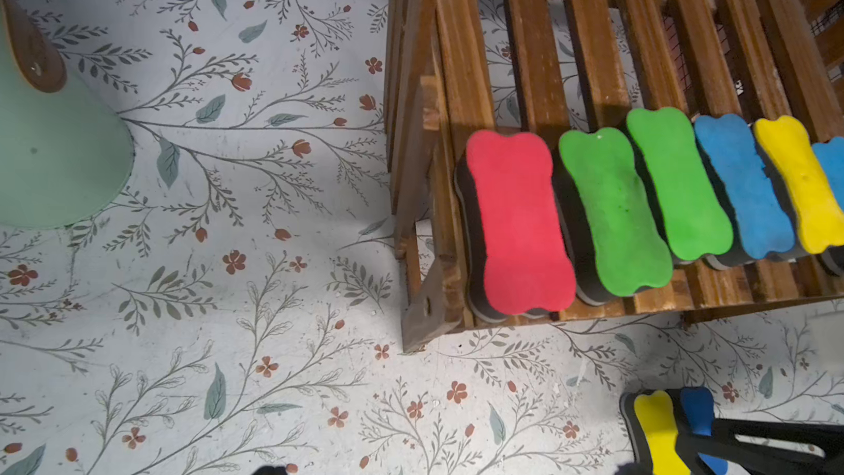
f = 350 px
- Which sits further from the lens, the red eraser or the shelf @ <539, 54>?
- The shelf.
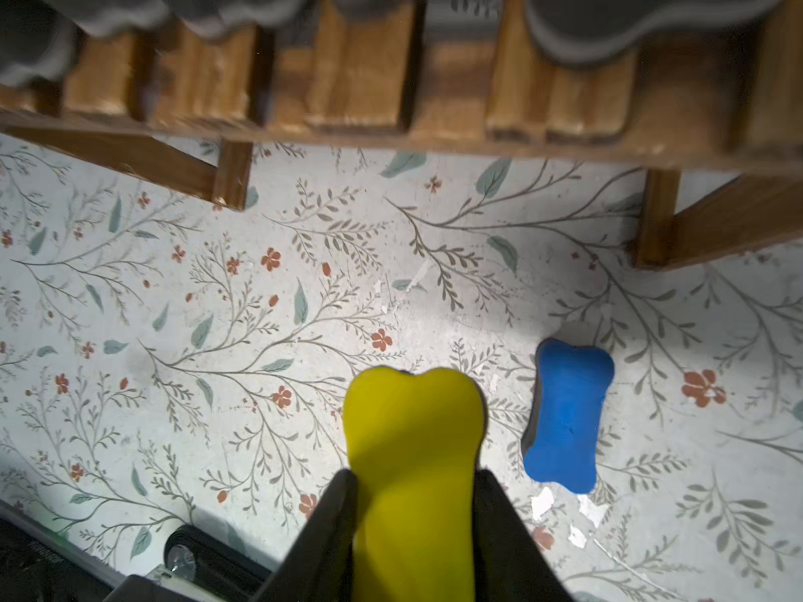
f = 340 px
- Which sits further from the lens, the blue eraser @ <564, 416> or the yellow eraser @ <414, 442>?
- The blue eraser.
